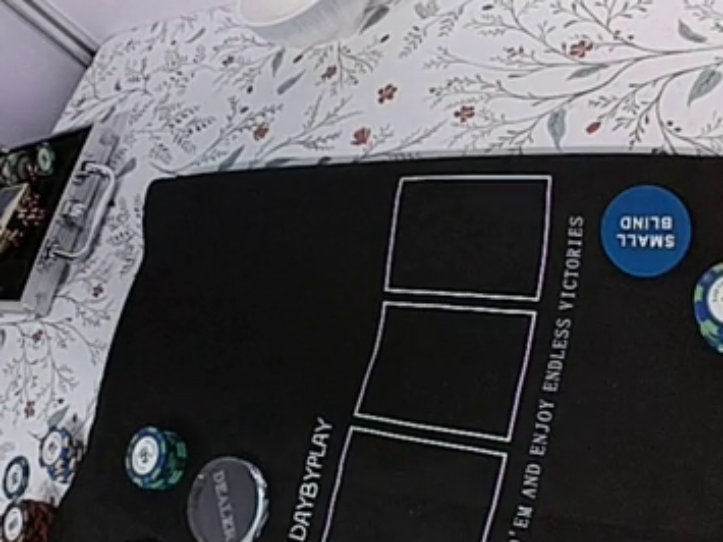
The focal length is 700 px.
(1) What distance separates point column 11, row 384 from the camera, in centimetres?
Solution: 60.9 centimetres, roughly.
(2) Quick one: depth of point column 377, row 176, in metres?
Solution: Roughly 0.444 metres.
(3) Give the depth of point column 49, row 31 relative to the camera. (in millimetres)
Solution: The depth is 822 millimetres.
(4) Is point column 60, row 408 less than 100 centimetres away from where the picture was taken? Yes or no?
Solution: Yes.
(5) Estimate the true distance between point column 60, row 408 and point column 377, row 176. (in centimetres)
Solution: Around 33.8 centimetres, point to point.
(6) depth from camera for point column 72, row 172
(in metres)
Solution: 0.647 metres, roughly.
